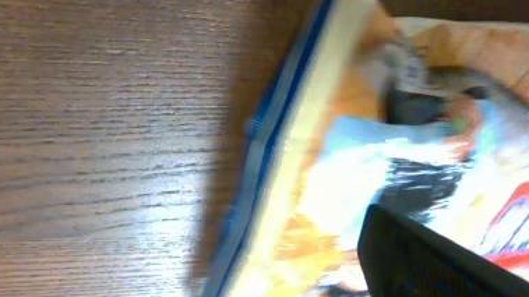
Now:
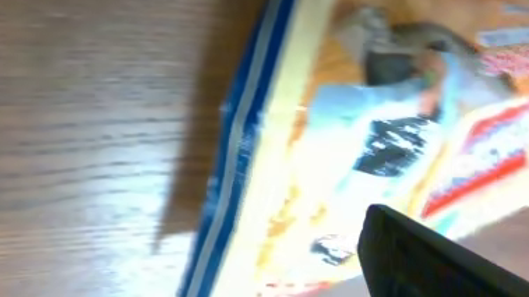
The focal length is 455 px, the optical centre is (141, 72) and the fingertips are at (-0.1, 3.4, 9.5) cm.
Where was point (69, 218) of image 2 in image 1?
[122, 245]
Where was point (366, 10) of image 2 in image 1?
[392, 47]
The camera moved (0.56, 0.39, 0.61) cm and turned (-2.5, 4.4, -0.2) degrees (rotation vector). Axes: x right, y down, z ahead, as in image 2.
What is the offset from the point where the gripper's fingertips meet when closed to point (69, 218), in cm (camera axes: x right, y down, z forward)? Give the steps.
In image 1: (122, 245)
Lens distortion: small
Without the rotation = (122, 245) rotated by (2.5, -4.4, 0.2) degrees = (87, 223)
Parallax in x = 87 − 69 = 18 px
Pixels from centre = 87 − 141 = -54 px
Depth = (focal length × move right − pixels from centre × move ahead) / parallax = (455 × 0.56 − (-54) × 0.61) / 18 = (254.8 − (-32.94)) / 18 = 287.74 / 18 = 16.0 cm
Right of the camera = (x − centre x) × depth / focal length = (69 − 141) × 16.0 / 455 = -2.5 cm
Down from the camera = (y − centre y) × depth / focal length = (218 − 72) × 16.0 / 455 = 5.1 cm
From the fingertips = (right, down, depth) − fingertips = (-2.5, 5.1, 16.0) − (-0.1, 3.4, 9.5) = (-2.4, 1.7, 6.5) cm
Between the fingers? no
